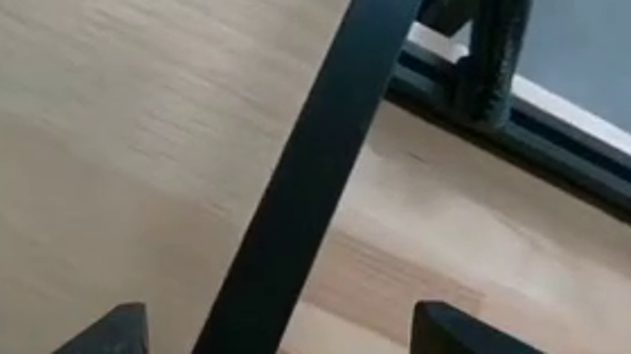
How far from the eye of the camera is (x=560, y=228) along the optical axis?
13.47 inches

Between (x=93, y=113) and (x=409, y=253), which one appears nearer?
(x=93, y=113)

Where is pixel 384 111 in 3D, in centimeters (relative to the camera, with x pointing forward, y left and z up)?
(33.1, -2.9, 2.9)

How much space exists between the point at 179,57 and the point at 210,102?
0.02 metres

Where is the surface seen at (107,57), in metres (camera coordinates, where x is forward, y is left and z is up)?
(0.298, 0.087, 0.050)

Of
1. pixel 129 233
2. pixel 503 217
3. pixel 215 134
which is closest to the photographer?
pixel 129 233

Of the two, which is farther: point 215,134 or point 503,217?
point 503,217

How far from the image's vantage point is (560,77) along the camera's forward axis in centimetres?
140.0

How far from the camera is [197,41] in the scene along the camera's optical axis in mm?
312

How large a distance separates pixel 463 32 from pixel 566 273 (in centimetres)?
11.8

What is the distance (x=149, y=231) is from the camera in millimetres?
283

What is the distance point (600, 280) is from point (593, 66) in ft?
3.87

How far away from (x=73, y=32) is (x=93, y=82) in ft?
0.08

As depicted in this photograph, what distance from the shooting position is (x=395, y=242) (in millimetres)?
315

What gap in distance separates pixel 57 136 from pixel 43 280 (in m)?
0.06

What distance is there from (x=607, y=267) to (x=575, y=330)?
0.03 meters

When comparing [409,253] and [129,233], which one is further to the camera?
[409,253]

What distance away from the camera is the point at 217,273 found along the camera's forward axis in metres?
0.29

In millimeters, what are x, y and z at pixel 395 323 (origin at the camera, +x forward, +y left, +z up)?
(305, -32, -60)

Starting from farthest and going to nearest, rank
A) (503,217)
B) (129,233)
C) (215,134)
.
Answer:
(503,217)
(215,134)
(129,233)

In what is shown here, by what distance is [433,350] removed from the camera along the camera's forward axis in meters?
0.10

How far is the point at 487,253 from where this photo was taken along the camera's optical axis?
1.074 ft

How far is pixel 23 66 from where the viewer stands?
0.28m
